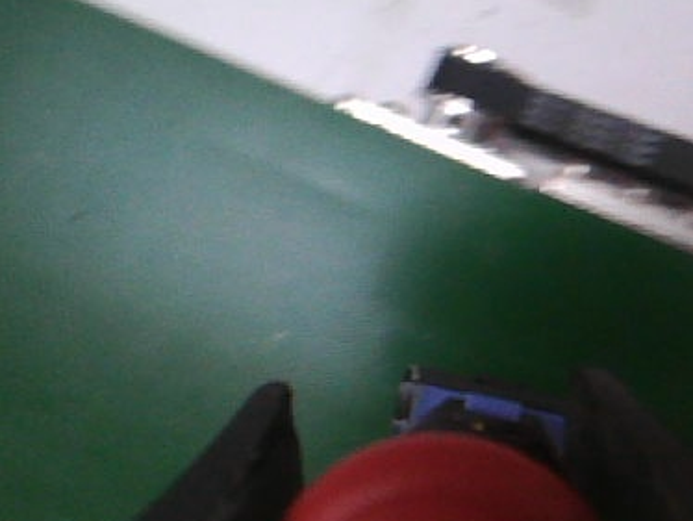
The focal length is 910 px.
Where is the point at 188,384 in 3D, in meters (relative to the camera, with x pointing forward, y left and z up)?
(0.204, 0.034, -0.027)

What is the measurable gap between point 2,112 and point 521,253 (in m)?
0.119

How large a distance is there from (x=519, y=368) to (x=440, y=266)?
1.09 inches

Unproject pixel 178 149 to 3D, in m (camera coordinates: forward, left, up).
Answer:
(0.204, 0.037, 0.025)

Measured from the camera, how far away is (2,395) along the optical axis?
209 mm

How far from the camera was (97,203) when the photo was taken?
0.207 meters

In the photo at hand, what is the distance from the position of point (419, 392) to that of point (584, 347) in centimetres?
6.7

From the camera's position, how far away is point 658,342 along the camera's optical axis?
0.625ft

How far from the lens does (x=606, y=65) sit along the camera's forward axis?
261 mm

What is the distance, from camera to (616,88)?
0.261 m

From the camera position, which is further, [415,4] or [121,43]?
[415,4]

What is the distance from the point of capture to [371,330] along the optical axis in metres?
0.199

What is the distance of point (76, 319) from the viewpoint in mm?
207

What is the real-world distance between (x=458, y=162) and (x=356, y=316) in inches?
1.58

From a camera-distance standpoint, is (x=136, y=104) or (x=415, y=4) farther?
(x=415, y=4)

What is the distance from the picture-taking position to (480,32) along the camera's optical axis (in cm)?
26.6

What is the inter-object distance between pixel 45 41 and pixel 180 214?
0.162 feet

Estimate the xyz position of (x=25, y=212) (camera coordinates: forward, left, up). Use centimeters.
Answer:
(20.9, 7.0, 1.1)

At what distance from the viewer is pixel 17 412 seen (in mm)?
209
